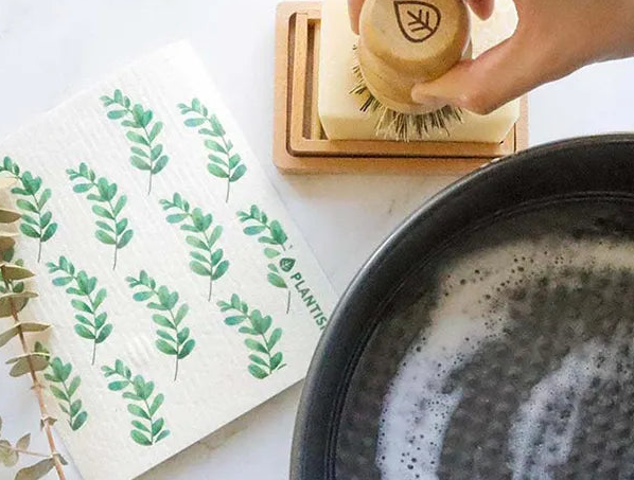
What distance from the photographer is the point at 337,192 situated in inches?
23.0

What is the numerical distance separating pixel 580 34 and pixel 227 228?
24 cm

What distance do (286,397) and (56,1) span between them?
28 centimetres

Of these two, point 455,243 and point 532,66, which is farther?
point 455,243

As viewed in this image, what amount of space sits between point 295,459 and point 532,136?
247 millimetres

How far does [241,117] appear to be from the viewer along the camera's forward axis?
594mm

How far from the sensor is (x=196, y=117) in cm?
59

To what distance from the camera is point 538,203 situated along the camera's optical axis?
522 millimetres

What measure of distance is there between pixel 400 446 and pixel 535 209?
0.15 meters

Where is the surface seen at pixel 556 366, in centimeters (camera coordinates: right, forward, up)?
(13, 52, -7)

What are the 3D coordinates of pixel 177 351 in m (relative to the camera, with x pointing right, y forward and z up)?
(-0.08, 0.57, -0.06)

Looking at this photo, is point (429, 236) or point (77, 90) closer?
point (429, 236)

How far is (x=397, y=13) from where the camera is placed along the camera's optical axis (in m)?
0.44

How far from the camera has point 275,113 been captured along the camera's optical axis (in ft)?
1.91

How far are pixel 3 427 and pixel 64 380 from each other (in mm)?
46

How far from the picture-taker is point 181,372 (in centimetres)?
57

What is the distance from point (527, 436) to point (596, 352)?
0.06 metres

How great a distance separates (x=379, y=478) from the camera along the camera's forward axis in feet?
1.70

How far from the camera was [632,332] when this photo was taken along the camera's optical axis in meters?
0.52

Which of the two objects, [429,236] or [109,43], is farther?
[109,43]

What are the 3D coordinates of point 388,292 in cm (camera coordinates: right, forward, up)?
(4, 52, -3)
